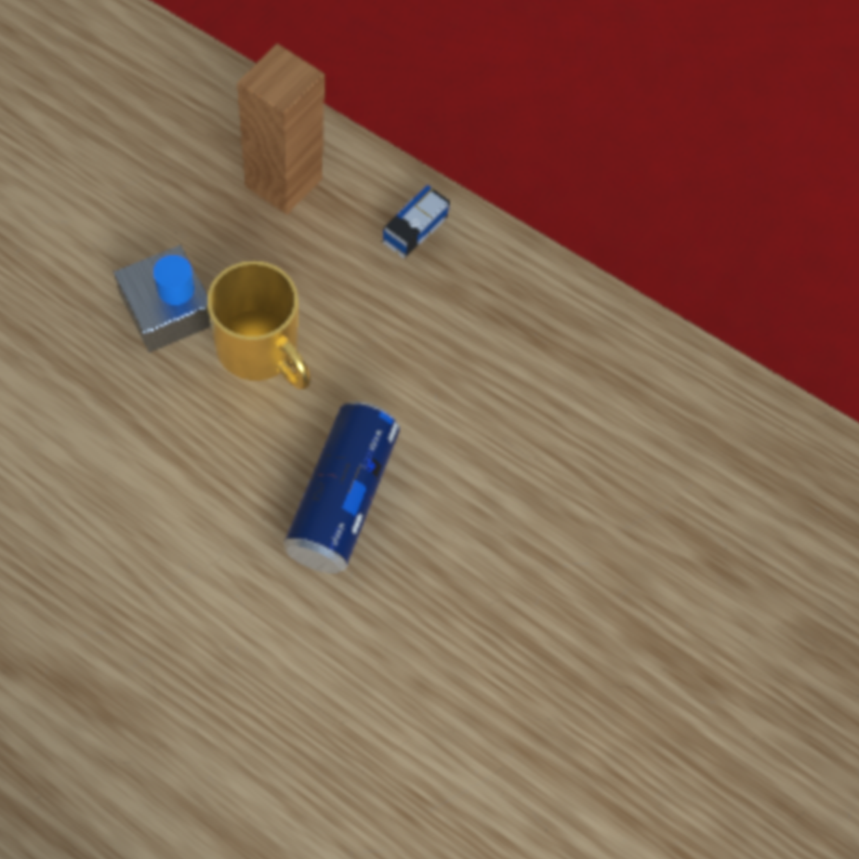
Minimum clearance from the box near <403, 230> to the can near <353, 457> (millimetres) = 170
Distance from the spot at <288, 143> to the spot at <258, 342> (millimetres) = 178
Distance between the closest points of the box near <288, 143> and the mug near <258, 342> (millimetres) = 100
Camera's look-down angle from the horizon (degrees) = 64
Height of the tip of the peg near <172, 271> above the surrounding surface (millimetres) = 27
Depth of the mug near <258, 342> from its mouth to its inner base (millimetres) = 70
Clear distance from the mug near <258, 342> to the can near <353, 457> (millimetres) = 31
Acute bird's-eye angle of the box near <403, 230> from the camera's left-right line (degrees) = 51
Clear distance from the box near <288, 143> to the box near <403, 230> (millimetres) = 85
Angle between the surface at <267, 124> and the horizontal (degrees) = 90
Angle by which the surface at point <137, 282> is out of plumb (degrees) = 90
